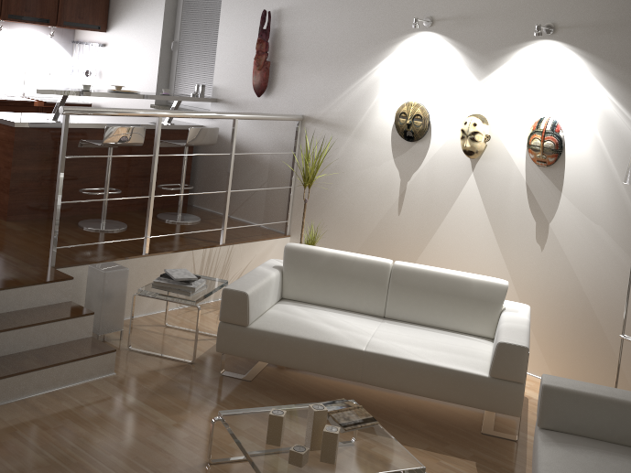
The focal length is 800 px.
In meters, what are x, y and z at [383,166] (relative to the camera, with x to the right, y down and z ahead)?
(0.54, -0.55, 6.33)

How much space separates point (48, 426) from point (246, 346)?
3.84 ft

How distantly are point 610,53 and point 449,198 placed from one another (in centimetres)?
157

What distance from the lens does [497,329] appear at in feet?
15.8

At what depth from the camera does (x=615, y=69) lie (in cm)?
507

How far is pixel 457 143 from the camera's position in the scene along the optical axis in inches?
231

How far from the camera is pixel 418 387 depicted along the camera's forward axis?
4621mm

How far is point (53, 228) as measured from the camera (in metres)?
5.26

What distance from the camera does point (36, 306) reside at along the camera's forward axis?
16.4 ft

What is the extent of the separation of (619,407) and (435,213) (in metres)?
2.47

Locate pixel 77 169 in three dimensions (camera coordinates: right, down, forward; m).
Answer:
(-2.00, -0.56, 6.74)

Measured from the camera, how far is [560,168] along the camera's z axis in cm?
539

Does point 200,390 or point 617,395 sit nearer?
point 617,395

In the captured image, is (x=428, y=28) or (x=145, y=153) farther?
(x=145, y=153)

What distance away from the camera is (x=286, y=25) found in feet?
22.5

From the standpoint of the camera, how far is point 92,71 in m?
8.76

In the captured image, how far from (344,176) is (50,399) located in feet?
9.77

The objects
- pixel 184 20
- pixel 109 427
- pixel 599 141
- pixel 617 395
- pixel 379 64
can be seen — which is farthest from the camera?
pixel 184 20

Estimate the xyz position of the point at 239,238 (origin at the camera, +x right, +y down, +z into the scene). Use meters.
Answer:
(-0.63, 0.01, 6.70)

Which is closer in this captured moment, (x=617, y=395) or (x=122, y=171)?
(x=617, y=395)

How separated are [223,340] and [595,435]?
211 centimetres

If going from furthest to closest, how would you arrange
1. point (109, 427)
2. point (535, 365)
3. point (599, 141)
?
point (535, 365) → point (599, 141) → point (109, 427)

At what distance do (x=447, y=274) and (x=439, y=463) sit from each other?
1.25m
